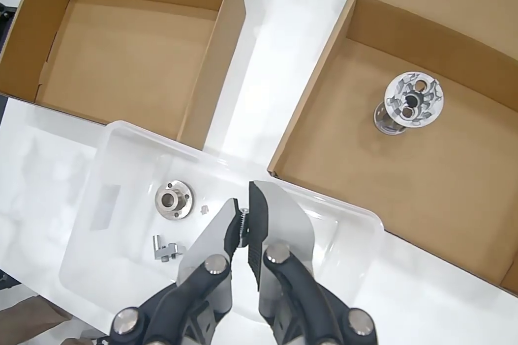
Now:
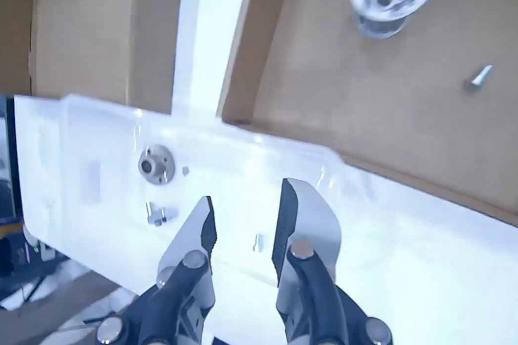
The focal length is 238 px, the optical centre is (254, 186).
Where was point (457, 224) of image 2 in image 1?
[435, 281]
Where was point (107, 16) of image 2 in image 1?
[150, 54]
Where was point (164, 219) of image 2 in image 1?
[173, 255]
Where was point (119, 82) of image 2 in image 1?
[149, 115]
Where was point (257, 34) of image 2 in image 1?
[306, 111]
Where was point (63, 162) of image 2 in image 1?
[53, 180]
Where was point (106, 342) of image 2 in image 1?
on the gripper
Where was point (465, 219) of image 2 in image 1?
[441, 277]
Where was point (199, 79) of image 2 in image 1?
[235, 131]
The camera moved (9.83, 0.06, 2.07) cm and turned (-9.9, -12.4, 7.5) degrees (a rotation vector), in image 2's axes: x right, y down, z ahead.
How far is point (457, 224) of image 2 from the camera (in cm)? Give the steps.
In image 1: (435, 281)
Lens distortion: too large to triangulate
Depth ~ 22.5 cm
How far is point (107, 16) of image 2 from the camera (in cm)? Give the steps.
In image 1: (150, 54)
Lens distortion: too large to triangulate
Depth ~ 32.4 cm
